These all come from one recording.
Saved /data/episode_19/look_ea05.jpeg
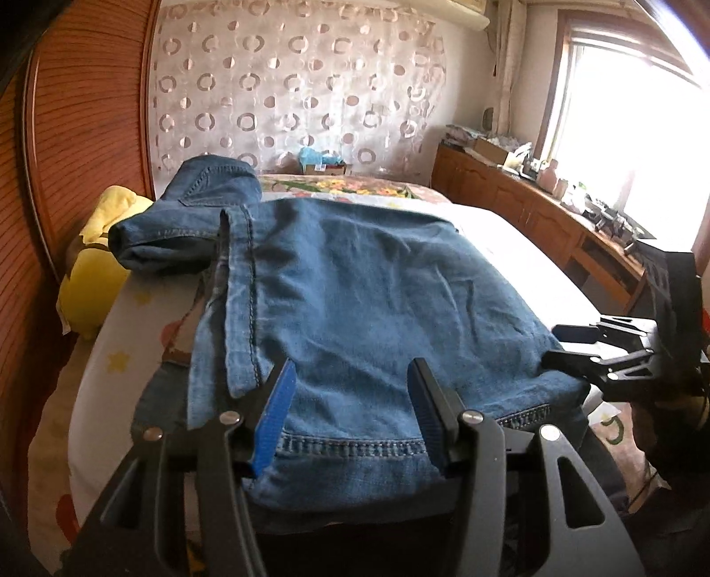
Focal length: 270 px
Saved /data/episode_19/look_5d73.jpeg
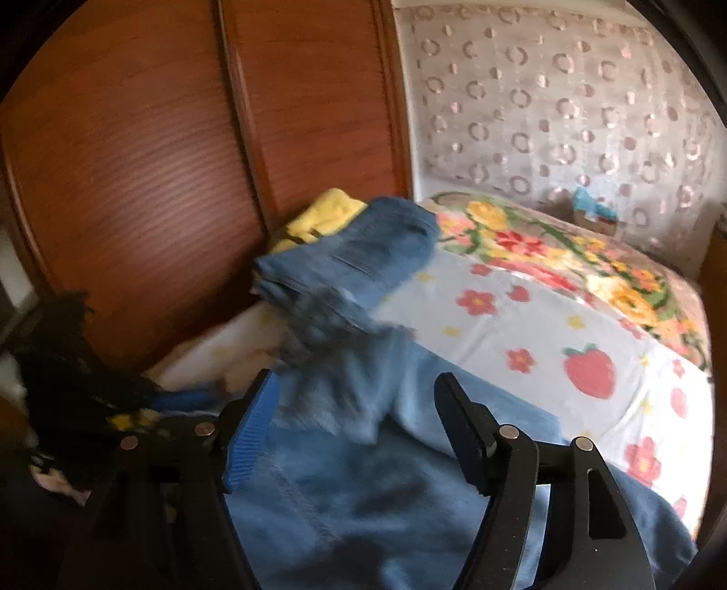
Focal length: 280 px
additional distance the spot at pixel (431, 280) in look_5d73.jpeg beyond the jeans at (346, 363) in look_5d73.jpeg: 0.6 feet
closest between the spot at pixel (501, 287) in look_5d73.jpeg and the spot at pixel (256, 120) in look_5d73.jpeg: the spot at pixel (501, 287) in look_5d73.jpeg
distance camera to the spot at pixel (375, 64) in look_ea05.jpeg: 4.8 feet
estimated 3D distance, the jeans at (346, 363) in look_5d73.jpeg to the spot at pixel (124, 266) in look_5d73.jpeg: 2.3 feet
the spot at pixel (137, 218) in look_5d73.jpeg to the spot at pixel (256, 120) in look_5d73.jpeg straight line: 1.4 feet
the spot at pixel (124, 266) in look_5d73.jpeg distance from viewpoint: 1.8 feet
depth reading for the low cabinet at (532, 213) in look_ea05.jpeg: 4.2 feet
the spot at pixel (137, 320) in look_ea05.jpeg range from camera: 0.6 feet
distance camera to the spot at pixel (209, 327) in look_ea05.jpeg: 0.4 feet
